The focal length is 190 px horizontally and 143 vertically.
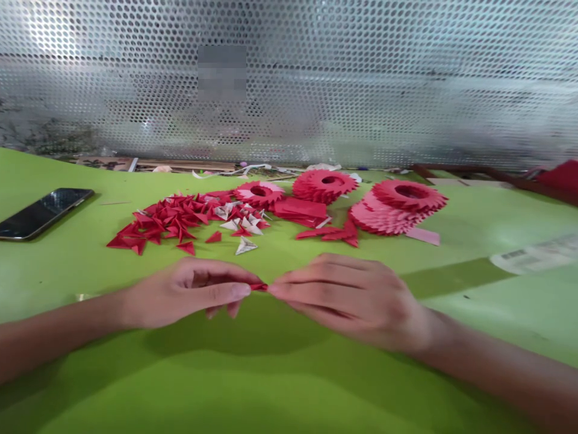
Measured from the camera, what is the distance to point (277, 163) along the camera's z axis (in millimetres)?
571

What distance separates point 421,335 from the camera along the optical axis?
17.1 centimetres

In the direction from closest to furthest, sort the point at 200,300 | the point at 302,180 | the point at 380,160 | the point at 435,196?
the point at 200,300
the point at 435,196
the point at 302,180
the point at 380,160

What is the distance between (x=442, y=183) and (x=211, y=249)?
0.59m

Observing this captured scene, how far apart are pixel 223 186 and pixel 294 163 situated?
286mm

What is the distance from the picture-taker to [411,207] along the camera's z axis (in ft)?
1.09

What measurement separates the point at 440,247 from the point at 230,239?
34.3cm

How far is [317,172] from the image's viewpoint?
1.364 ft

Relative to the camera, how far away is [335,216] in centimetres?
41.1

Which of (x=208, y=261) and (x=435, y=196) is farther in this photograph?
(x=435, y=196)

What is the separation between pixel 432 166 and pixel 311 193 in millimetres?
480

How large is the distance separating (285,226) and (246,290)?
199mm

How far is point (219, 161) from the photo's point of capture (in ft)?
1.67

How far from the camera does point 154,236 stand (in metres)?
0.26

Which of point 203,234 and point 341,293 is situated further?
point 203,234

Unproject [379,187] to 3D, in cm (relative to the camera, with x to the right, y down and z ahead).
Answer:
(13.8, -6.4, 35.9)

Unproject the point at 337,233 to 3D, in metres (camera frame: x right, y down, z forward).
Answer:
(0.074, 0.035, 0.351)

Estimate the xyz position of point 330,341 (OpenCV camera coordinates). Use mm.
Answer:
(35, 155, 201)

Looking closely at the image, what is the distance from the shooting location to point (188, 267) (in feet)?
0.54

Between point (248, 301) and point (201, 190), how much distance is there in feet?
1.03

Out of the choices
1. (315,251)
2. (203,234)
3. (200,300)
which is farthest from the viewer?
(315,251)

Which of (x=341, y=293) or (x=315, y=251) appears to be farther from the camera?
(x=315, y=251)

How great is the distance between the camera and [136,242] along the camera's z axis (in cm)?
23.3
